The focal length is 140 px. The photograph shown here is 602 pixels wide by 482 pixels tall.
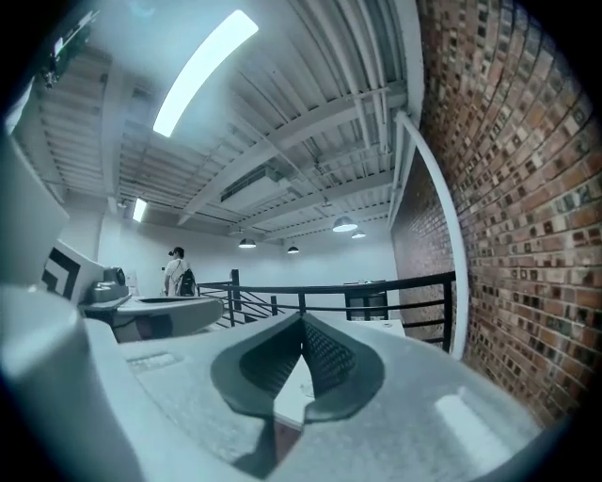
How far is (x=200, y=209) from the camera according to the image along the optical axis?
3.39 metres

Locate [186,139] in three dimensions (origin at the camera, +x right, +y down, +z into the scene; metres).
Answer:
(-1.629, -1.442, 1.397)

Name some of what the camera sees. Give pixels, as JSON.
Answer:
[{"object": "person", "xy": [177, 273]}]

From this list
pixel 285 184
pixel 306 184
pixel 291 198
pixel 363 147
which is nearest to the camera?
pixel 363 147

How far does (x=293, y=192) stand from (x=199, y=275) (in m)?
3.77

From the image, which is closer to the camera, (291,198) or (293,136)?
(293,136)

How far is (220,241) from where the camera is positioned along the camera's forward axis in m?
4.62

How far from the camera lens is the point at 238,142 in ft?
5.59

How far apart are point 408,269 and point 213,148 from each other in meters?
4.62

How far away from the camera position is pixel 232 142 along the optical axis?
1683mm

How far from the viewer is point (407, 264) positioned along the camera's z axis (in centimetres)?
306.5

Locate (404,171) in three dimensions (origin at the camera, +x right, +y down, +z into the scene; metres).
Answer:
(1.652, -1.145, 1.872)

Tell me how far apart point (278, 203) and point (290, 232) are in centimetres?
184.4

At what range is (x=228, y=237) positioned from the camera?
4.90 meters

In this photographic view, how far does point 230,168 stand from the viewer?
2012 millimetres

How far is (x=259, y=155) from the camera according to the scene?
169.1 cm

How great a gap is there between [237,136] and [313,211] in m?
3.08

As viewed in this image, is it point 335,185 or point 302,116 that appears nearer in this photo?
point 302,116
